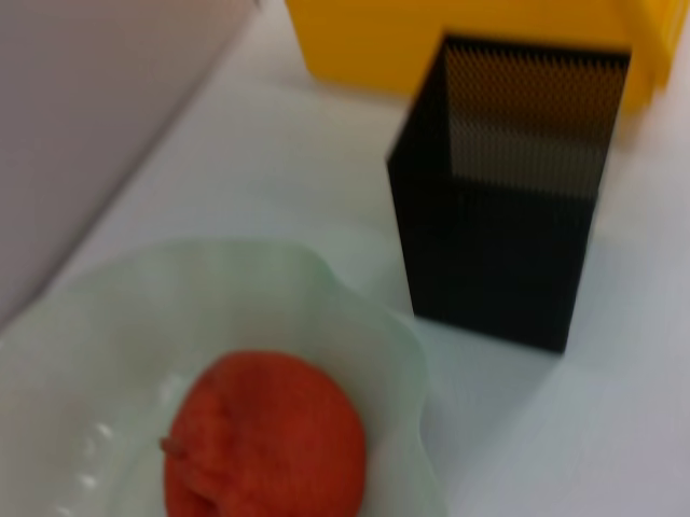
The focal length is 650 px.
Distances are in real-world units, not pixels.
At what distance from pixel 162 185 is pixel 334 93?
4.87 inches

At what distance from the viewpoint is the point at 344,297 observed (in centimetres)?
27.2

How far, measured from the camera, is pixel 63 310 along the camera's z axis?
0.991ft

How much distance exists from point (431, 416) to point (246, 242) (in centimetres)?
11.4

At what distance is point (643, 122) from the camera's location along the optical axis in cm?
36.1

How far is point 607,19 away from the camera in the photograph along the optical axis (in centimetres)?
29.9

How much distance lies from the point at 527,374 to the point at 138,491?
7.12 inches

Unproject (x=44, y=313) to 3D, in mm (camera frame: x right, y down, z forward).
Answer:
(-132, 24, 300)

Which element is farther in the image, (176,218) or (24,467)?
(176,218)

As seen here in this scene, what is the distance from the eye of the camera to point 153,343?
1.038ft

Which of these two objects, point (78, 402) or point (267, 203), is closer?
point (78, 402)

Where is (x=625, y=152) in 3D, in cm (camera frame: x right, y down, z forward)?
(15.3, -5.8, 35.3)

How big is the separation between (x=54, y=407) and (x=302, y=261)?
0.429 feet

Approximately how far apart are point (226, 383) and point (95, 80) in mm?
213

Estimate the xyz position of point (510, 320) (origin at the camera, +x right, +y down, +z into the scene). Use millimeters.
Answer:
(75, 26, 287)

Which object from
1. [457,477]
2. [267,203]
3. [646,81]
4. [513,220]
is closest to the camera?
[513,220]

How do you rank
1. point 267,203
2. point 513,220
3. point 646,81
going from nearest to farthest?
1. point 513,220
2. point 646,81
3. point 267,203

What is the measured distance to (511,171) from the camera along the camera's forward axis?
30.9 cm

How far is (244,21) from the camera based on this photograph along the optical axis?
471 mm

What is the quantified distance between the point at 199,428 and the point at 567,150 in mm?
190

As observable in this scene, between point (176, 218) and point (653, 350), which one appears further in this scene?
point (176, 218)

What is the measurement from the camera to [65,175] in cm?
37.2

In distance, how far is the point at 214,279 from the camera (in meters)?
0.305
